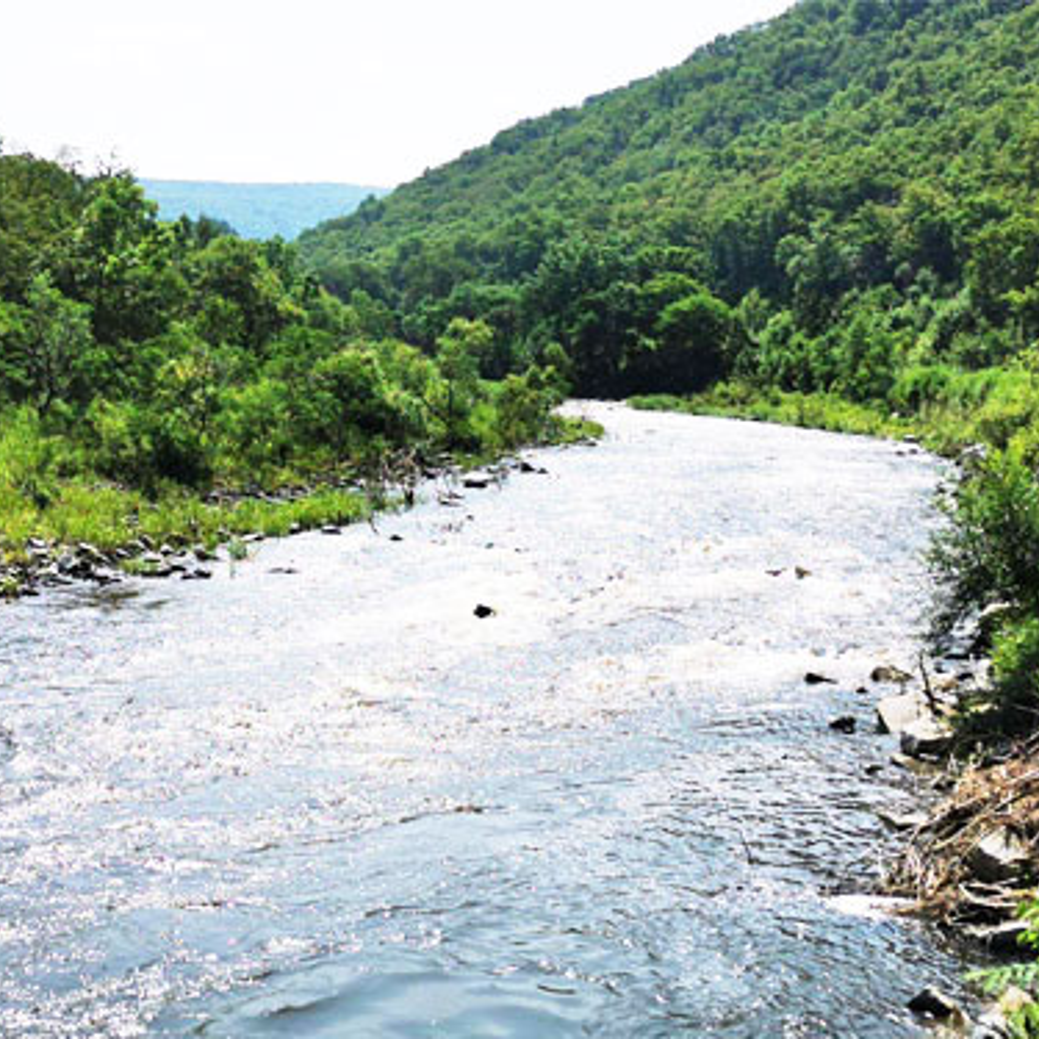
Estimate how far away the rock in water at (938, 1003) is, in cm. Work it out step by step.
Edge pixels: (908, 1000), (964, 1014)
True size ≈ 39.9 cm
Size in pixels = sqrt((964 - 908)^2 + (1014 - 1000)^2) = 58 px
Focal length ≈ 1040 px
Depth = focal length * true size / size in pixels = 1040 * 39.9 / 58 = 715.4 cm
